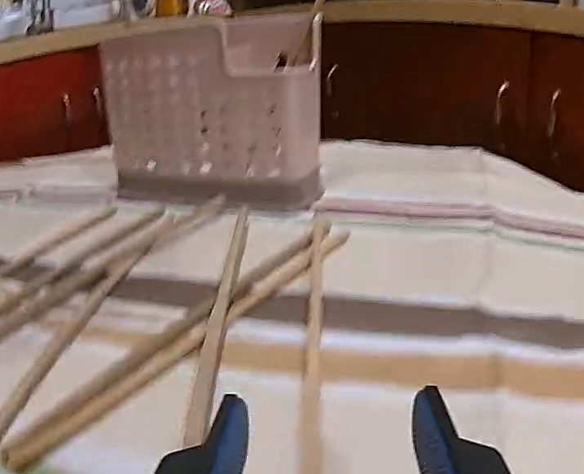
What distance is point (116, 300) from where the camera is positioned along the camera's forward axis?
268 mm

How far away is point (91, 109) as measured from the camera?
93.5 centimetres

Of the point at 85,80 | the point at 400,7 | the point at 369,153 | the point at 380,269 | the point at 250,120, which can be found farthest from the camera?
the point at 85,80

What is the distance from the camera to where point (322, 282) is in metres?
0.274

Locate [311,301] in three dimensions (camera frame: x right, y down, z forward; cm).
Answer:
(1.0, 3.3, 25.5)

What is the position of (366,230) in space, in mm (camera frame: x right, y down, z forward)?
(50, -5, 334)

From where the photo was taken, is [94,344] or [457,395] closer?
[457,395]

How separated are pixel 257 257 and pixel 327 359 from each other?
0.110 m

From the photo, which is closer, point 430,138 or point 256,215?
point 256,215

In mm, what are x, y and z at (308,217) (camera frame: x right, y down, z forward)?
(12, -15, 364)

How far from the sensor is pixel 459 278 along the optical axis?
26.5 cm

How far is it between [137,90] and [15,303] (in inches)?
7.78

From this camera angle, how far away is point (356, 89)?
88.3 cm

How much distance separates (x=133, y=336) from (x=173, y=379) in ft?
0.143

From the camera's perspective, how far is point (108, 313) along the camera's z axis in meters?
0.255

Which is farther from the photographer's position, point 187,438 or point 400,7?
point 400,7

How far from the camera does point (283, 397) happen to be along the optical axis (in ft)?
0.625

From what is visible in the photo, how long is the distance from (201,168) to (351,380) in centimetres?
23.8

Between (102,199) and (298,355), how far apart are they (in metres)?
0.295

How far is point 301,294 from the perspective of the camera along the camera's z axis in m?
0.263

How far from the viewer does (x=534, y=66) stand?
0.619 metres

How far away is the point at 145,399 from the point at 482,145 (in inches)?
26.17

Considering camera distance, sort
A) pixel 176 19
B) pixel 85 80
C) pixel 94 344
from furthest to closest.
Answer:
pixel 176 19 → pixel 85 80 → pixel 94 344
